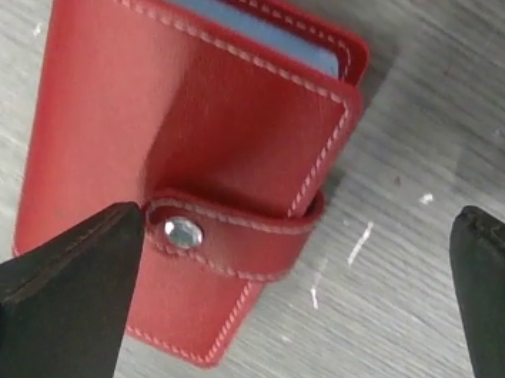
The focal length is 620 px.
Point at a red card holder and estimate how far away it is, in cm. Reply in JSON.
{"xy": [191, 124], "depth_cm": 13.8}
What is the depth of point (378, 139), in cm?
15.6
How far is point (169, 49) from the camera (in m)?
0.13
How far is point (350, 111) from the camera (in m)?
0.13
